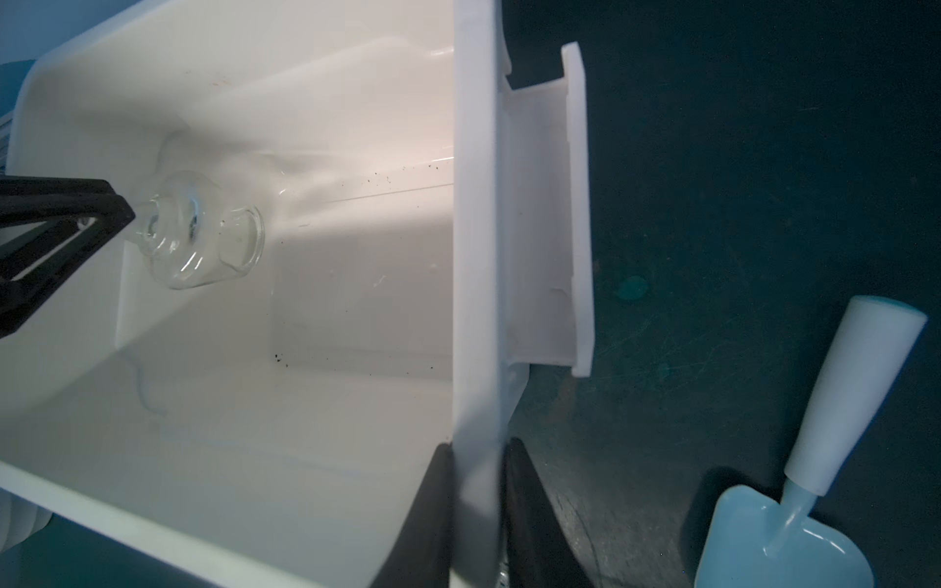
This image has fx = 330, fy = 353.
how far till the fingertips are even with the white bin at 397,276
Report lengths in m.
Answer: 0.202 metres
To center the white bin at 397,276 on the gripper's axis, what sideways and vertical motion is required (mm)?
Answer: 66 millimetres to the left / 51 millimetres down
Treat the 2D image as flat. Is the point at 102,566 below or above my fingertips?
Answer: below
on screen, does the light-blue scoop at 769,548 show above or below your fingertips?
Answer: below
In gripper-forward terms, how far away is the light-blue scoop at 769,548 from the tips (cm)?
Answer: 3.9 centimetres
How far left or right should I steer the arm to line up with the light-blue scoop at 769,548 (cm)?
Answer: 17.3 centimetres to the right
